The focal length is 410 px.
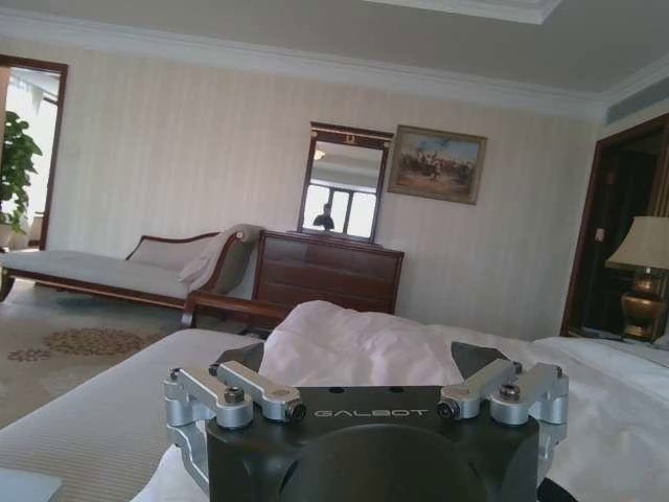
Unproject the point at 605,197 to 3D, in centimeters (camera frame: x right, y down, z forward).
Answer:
(222.0, -48.5, 336.2)

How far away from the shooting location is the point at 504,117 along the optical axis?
3.54 metres

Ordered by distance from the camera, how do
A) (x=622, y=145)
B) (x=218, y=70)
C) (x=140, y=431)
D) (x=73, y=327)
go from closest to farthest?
(x=140, y=431)
(x=73, y=327)
(x=622, y=145)
(x=218, y=70)

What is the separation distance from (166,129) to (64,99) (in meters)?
0.94

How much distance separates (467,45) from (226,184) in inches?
87.68

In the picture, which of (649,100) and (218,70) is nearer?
(649,100)

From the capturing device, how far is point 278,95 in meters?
3.58

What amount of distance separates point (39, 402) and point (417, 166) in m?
3.04

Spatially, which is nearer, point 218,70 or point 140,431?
point 140,431

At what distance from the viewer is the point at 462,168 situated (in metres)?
3.57

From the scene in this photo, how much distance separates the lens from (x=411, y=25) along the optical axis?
285.3cm

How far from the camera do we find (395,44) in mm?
3150

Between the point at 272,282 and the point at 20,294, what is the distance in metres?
2.04

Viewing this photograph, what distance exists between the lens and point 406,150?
3.58 m

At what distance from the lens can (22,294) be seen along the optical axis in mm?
3296

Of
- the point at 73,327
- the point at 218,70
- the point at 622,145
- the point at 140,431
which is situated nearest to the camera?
the point at 140,431

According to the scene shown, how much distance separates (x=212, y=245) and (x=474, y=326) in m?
2.32

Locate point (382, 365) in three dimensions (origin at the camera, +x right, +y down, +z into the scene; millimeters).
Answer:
(118, 277, 1047)

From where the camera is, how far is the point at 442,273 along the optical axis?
3.63 meters

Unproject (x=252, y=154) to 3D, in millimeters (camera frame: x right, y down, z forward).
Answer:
(-727, -893, 3612)

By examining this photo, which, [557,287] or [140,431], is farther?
[557,287]

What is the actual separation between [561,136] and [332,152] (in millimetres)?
1978

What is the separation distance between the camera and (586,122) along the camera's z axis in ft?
11.54
